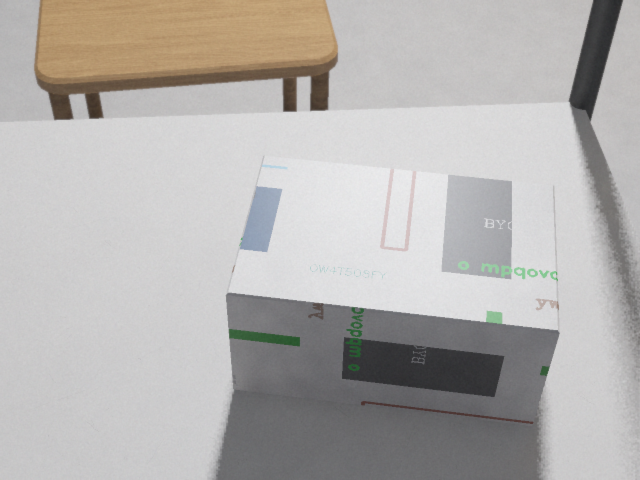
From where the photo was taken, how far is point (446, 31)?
7.547 feet

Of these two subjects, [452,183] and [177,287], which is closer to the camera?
[452,183]

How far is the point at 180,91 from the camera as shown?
2.130 m

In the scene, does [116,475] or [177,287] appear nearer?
[116,475]

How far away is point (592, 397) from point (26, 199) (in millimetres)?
275

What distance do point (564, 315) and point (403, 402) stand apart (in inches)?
3.52

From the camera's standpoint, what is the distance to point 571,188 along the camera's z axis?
1.610 feet

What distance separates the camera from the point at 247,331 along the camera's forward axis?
37.5cm

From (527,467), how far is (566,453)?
1.7 centimetres

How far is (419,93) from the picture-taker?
213.8 centimetres

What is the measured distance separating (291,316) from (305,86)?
71.61 inches

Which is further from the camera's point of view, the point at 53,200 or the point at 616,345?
the point at 53,200

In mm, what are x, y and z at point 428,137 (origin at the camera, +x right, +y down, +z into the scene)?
(56, -53, 516)

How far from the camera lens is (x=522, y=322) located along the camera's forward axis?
13.94 inches

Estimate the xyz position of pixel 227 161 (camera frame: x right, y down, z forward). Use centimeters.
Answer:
(-4.6, -3.9, 50.1)

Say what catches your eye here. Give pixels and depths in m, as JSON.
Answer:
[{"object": "box", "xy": [396, 290], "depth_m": 0.364}]

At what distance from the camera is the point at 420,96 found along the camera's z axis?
2130 mm

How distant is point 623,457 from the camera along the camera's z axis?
385mm
